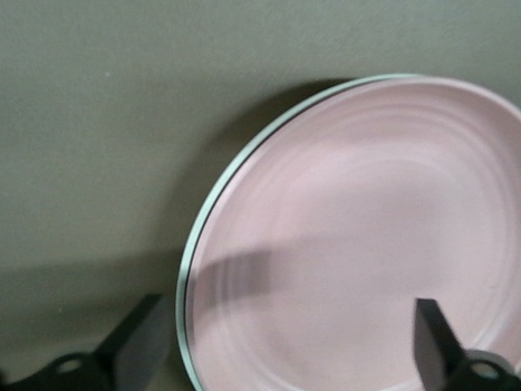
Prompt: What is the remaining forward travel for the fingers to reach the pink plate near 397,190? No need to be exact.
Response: 5 centimeters

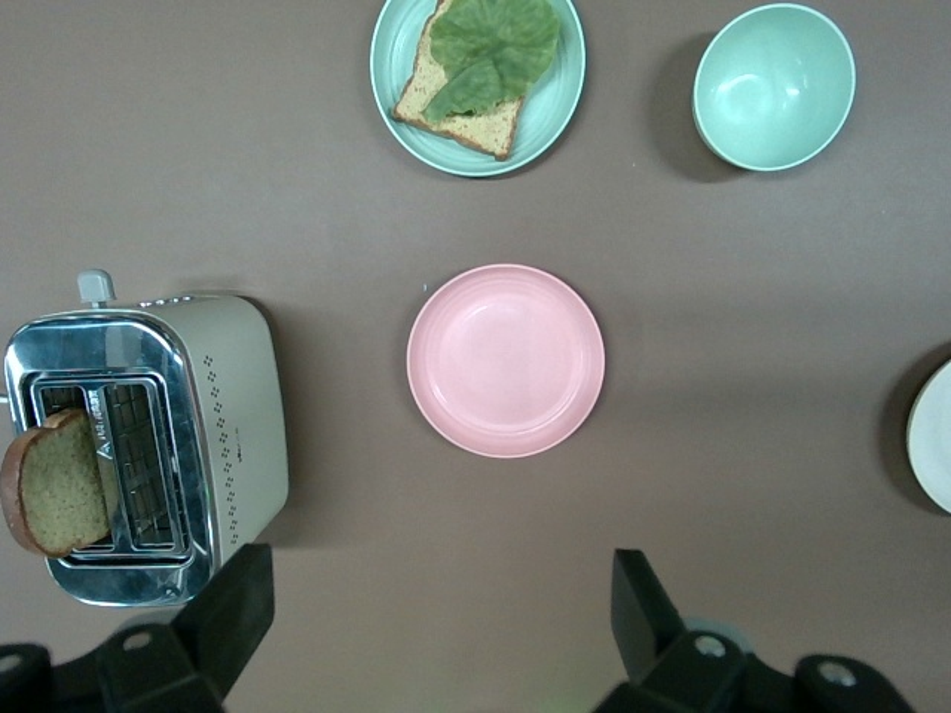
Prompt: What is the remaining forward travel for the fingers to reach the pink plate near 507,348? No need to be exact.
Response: 44 centimeters

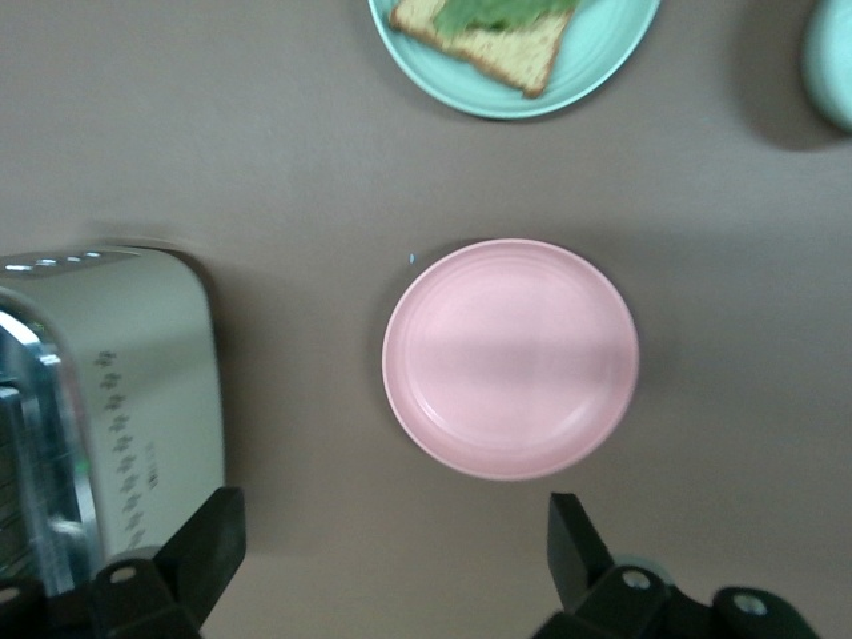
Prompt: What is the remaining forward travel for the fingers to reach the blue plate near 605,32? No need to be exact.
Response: 21 centimeters

